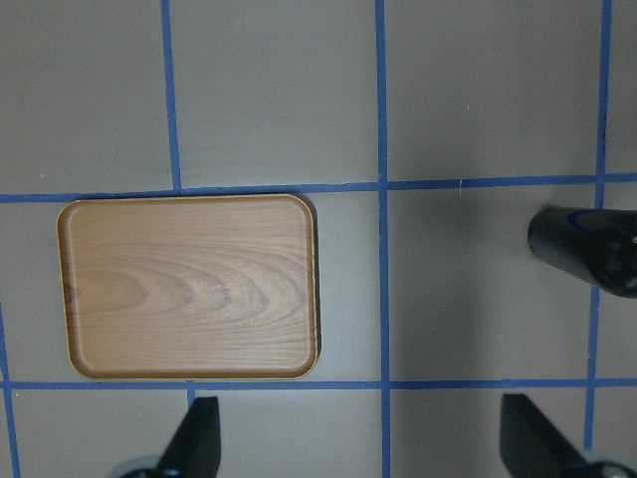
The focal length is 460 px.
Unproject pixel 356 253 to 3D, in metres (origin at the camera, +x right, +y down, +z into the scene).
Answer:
(0.040, 0.018, 0.541)

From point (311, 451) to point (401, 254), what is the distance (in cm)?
27.2

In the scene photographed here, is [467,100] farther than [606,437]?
No

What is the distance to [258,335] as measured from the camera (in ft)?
1.831

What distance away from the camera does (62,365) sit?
22.84 inches

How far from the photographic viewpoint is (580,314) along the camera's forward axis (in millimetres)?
535

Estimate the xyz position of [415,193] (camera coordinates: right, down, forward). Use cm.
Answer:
(10.6, -5.1, 52.9)

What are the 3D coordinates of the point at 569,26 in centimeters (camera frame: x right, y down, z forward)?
(26.8, -23.0, 49.8)

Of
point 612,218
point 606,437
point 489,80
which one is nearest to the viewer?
point 612,218

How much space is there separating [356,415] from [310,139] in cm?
33.8

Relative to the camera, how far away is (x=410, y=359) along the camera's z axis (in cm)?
55.3

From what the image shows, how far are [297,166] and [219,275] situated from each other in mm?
159

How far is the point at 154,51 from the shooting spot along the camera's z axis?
20.76 inches

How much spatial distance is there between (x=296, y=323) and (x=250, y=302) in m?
0.061

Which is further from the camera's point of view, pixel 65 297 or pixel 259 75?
pixel 65 297

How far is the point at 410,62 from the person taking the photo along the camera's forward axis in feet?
1.680

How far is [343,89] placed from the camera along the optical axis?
1.706 feet

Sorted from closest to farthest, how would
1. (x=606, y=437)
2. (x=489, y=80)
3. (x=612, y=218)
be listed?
1. (x=612, y=218)
2. (x=489, y=80)
3. (x=606, y=437)

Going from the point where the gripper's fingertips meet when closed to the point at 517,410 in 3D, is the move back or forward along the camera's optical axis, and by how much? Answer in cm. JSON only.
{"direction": "back", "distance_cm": 2.5}

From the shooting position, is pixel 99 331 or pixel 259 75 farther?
pixel 99 331

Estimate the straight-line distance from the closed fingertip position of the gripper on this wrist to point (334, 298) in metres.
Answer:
0.389

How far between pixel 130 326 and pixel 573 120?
22.43 inches

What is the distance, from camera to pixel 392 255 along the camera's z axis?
0.539 meters

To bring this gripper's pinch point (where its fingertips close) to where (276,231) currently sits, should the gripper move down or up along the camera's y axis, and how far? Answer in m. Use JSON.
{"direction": "up", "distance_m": 0.066}

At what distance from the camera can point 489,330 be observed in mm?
543

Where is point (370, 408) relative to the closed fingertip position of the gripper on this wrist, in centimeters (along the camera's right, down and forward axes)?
(4.7, 15.0, 40.3)

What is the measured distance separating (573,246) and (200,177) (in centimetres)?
40.0
